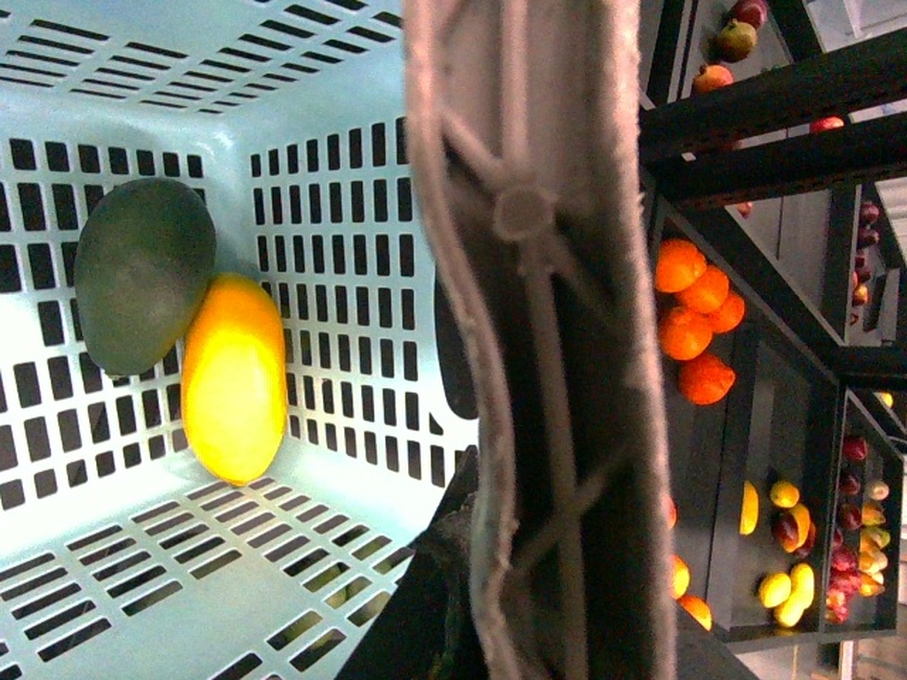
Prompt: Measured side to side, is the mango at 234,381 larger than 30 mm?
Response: yes

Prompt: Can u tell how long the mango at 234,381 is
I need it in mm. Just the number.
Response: 116

